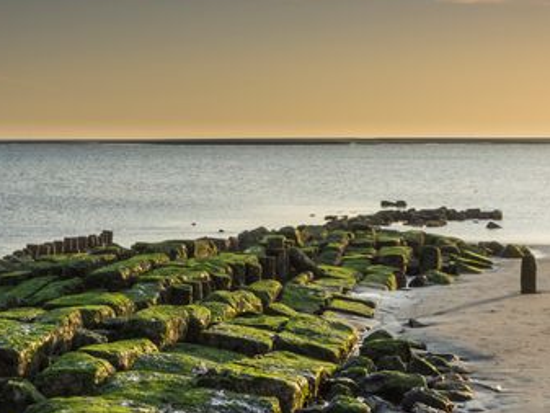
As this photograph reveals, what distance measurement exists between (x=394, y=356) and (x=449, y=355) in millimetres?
2079

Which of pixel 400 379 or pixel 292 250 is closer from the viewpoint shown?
pixel 400 379

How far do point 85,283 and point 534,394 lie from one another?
24.1ft

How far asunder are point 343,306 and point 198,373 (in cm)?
931

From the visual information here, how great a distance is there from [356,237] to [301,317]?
17.6 meters

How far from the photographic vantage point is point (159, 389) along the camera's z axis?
36.1 ft

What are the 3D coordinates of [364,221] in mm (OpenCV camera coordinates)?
(3901, 708, 50058)

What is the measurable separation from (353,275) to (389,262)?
362 cm

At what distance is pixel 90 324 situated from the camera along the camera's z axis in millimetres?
14167

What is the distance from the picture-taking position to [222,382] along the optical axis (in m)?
11.7

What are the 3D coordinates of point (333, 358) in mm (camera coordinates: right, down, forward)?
(776, 2088, 15006)

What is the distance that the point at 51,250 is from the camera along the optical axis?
29746mm

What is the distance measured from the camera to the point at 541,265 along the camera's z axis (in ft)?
109

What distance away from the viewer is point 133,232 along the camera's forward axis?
51.2 metres

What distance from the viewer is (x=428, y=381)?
1456cm

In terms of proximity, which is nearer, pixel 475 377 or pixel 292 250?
pixel 475 377

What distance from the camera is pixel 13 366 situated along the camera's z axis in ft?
37.7

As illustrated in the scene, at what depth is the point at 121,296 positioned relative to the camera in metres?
15.8

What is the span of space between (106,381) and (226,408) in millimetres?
1434

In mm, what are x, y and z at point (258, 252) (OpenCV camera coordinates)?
(-397, 1043, 24564)
